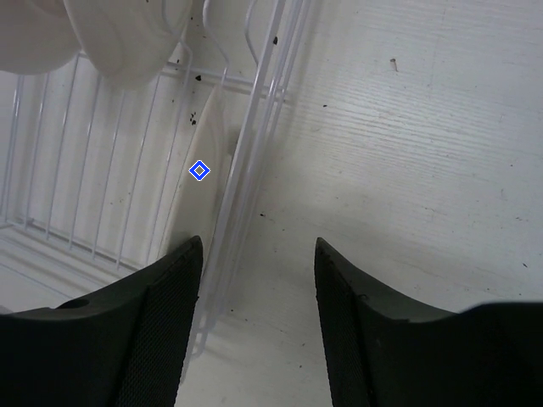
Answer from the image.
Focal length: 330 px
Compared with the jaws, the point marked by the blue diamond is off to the left.
